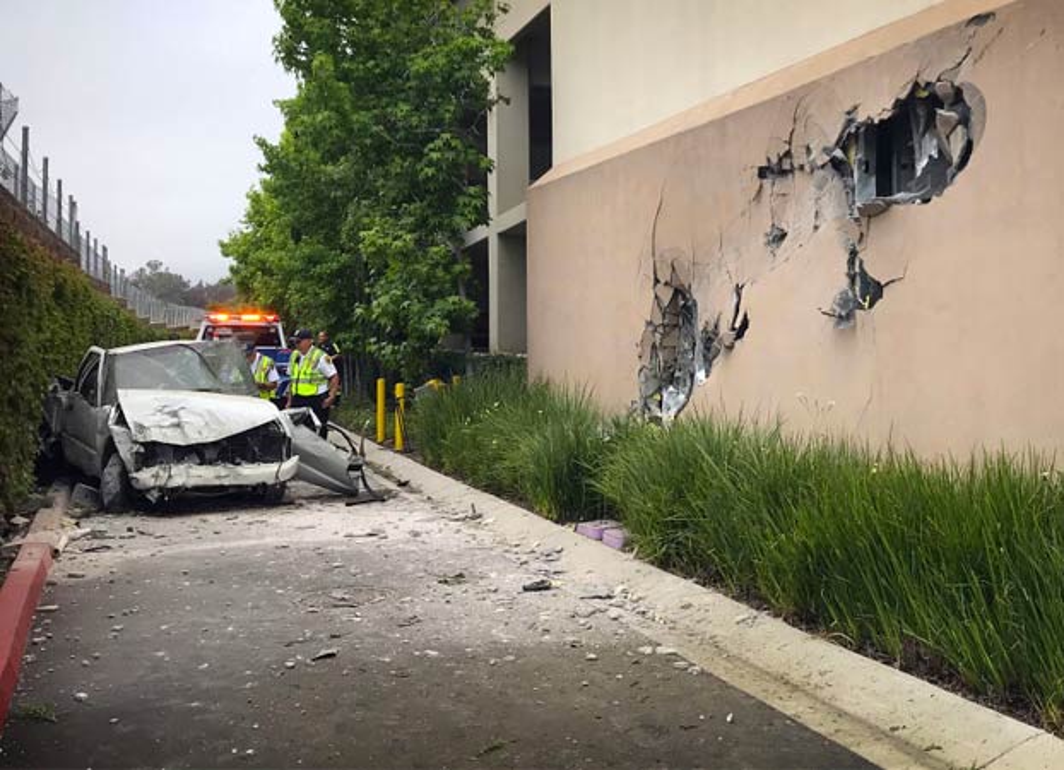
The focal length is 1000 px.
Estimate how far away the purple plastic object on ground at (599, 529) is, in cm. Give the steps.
Endpoints: (575, 531), (620, 527)
Real size ≈ 37.3 cm
Apparent size = √((620 − 575)² + (531 − 527)²) = 45 px
Distance from the camera = focal length × real size ÷ apparent size = 1000 × 37.3 ÷ 45 = 828.9 cm
